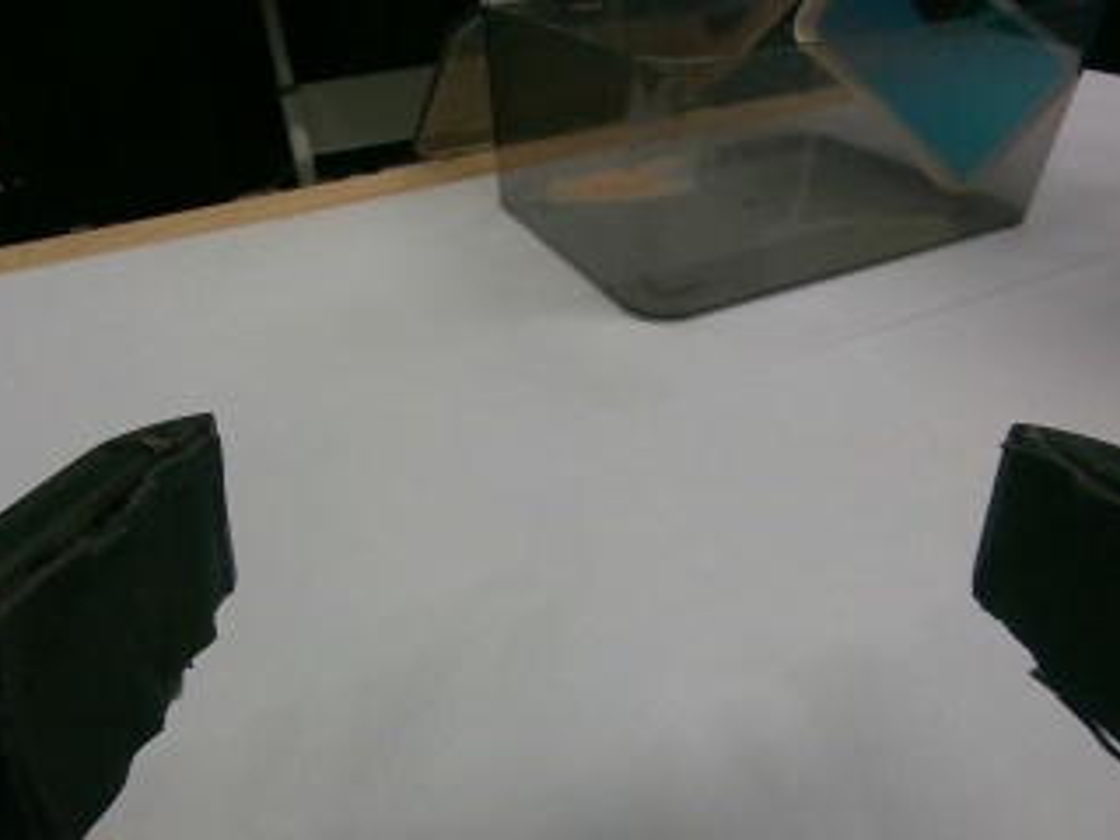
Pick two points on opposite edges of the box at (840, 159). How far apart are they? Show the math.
Physical size: about 25.1 cm
Edges: (498, 159), (1044, 159)
Size in the image = 1044 - 498 = 546 px
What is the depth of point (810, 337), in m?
0.290
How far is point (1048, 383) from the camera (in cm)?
26.2
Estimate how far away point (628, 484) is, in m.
0.229
